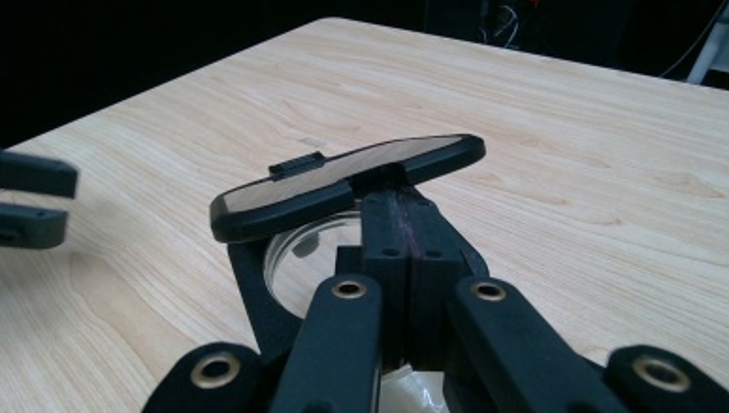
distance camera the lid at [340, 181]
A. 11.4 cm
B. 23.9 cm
A.
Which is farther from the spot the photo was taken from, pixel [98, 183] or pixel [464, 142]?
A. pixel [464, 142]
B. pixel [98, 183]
B.
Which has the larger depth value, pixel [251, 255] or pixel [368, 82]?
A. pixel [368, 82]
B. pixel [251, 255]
A.
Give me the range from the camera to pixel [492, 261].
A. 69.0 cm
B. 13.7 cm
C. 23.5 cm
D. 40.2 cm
C.
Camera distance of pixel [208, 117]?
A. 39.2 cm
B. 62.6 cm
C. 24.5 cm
A.
